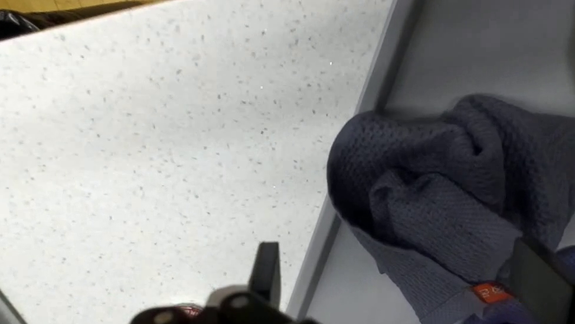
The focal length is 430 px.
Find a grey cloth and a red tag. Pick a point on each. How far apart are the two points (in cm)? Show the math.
Grey cloth: at (461, 179), depth ≈ 25.3 cm
Red tag: at (488, 290), depth ≈ 27.2 cm
Gap in the image plane ≈ 7.3 cm
Depth gap = 27.2 − 25.3 = 1.9 cm
Distance = √(gap in the image plane² + depth gap²) = √(7.3² + 1.9²) = 7.5 cm
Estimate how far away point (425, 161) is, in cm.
27.2
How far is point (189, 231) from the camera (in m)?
0.34
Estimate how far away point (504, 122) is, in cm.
26.4
